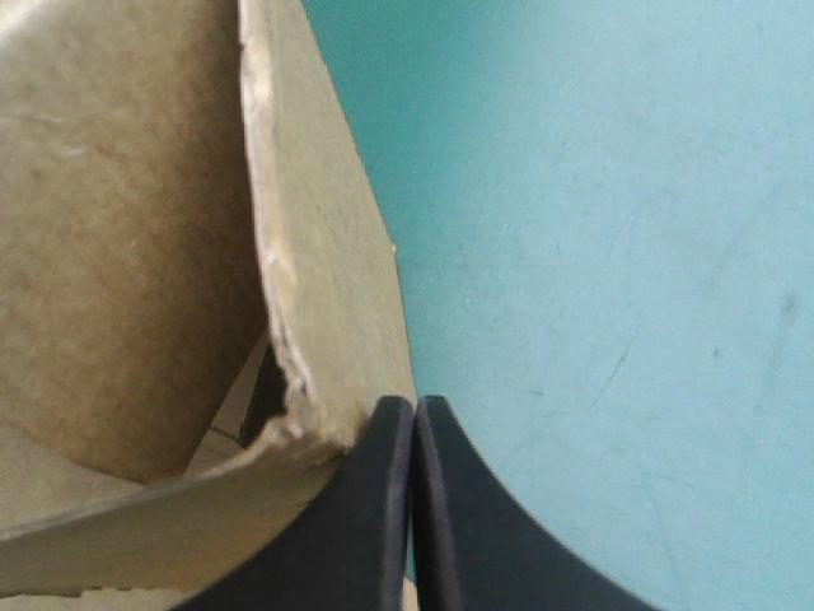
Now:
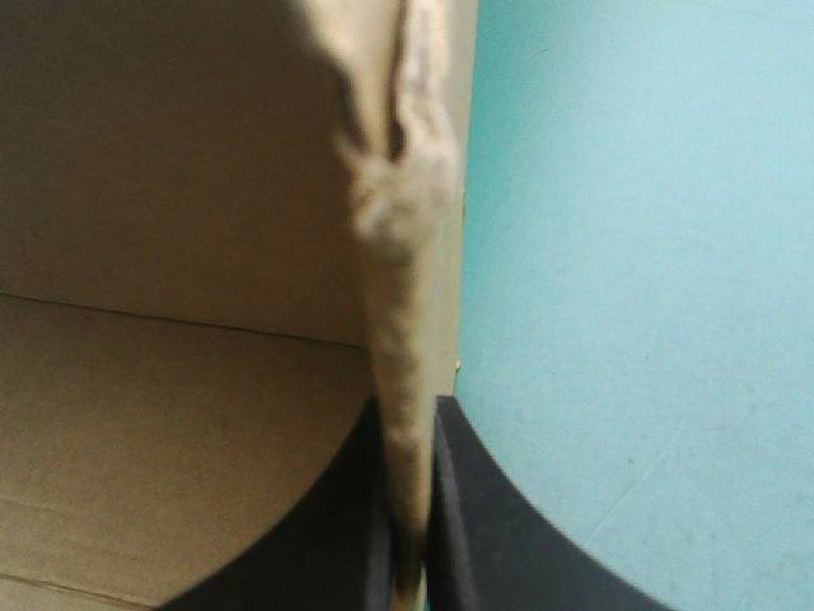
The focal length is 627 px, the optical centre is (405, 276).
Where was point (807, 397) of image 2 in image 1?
[699, 107]
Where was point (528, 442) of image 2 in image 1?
[498, 148]
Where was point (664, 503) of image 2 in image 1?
[590, 177]
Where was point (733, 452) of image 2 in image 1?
[641, 144]
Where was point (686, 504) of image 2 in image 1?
[605, 177]
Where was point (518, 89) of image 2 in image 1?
out of view
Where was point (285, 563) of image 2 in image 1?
on the gripper
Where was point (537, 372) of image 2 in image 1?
[506, 104]
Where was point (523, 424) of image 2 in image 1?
[495, 137]
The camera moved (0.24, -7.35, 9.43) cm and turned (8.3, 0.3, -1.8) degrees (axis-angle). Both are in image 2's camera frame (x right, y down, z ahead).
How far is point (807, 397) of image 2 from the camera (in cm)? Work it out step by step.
Same point in image 1: (699, 107)
Lens distortion: small
Without the rotation = (699, 107) rotated by (-8.3, -0.3, 1.8) degrees = (691, 211)
Parallax in y = 211 − 397 = -186 px
Pixels from centre = 211 − 276 = -65 px
Depth = (focal length × move down − pixels from centre × move ahead) ÷ parallax = (627 × (-7.35) − (-65) × 9.43) ÷ (-186) = (-4608.45 − (-612.95)) ÷ (-186) = -3995.5 ÷ (-186) = 21.5 cm
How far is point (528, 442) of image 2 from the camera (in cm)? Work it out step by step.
Same point in image 1: (498, 148)
Lens distortion: small
Without the rotation = (498, 148) rotated by (-8.3, -0.3, 1.8) degrees = (495, 243)
Parallax in y = 243 − 442 = -199 px
Pixels from centre = 243 − 276 = -33 px
Depth = (focal length × move down − pixels from centre × move ahead) ÷ parallax = (627 × (-7.35) − (-33) × 9.43) ÷ (-199) = (-4608.45 − (-311.19)) ÷ (-199) = -4297.26 ÷ (-199) = 21.6 cm
